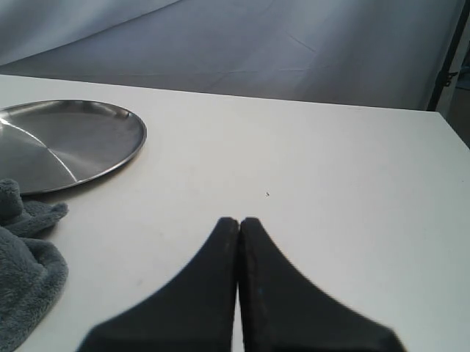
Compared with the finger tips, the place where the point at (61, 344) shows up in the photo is lower.
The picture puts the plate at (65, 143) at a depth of 43.1 centimeters.
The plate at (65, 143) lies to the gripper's left.
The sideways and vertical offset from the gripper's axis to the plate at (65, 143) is 19.7 centimeters to the left and 5.7 centimeters down.
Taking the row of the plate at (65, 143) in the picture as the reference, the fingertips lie below it.
